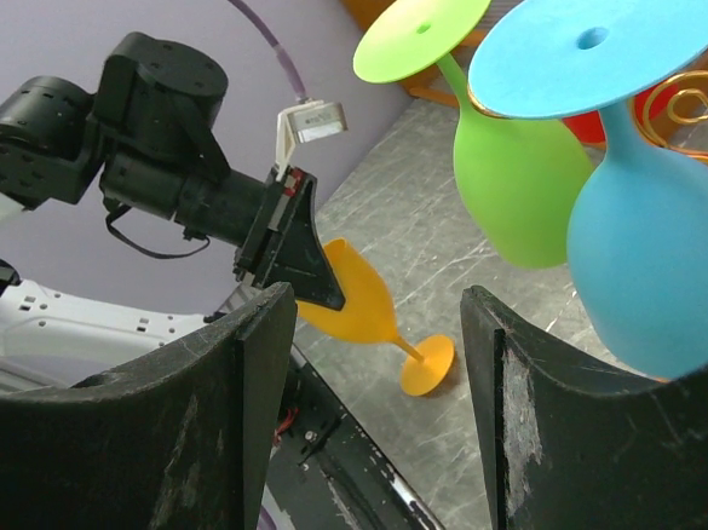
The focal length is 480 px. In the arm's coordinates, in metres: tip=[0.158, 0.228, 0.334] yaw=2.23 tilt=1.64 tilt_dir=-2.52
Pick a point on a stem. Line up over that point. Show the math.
Stem: pixel (455, 82)
Where the gripper would land: (638, 517)
Gap right in the image ≈ 0.027 m (as if seen from straight overhead; perspective puts the point's pixel left of the landing spot)
Gap up in the image ≈ 0.127 m
Image right, in the arm's axes = (cos(yaw), sin(yaw)) = (cos(2.23), sin(2.23)) = (-0.612, 0.790)
Image up, in the arm's axes = (-sin(yaw), cos(yaw)) = (-0.790, -0.612)
Move = gap right * image right + gap up * image up = 0.027 * (-0.612, 0.790) + 0.127 * (-0.790, -0.612) = (-0.117, -0.056) m
Goal = tip + move = (0.158, 0.228) + (-0.117, -0.056) = (0.041, 0.172) m
Distance to move = sqrt((-0.117)^2 + (-0.056)^2) = 0.130 m
Already lined up (within 0.02 m)? 0.130 >= 0.02, so no
